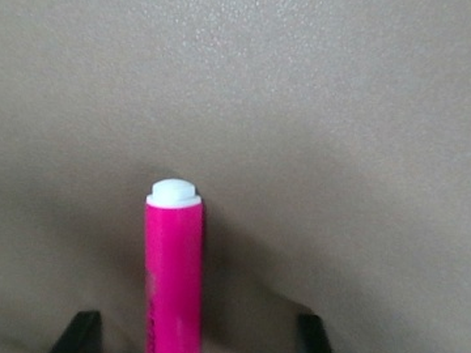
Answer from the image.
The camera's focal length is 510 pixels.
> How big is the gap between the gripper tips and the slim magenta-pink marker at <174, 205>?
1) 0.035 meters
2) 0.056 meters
2)
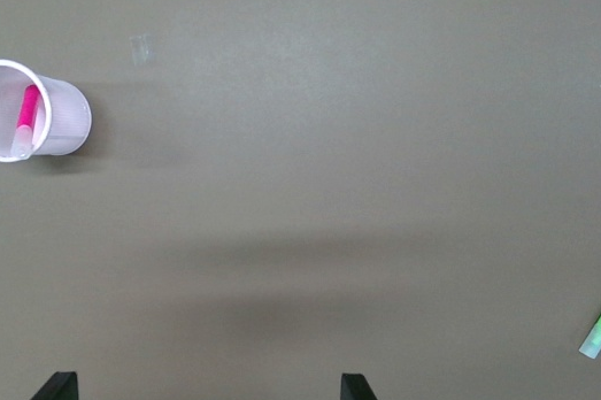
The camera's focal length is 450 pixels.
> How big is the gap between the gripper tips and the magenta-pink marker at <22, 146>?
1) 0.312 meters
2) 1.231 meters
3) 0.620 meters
1)
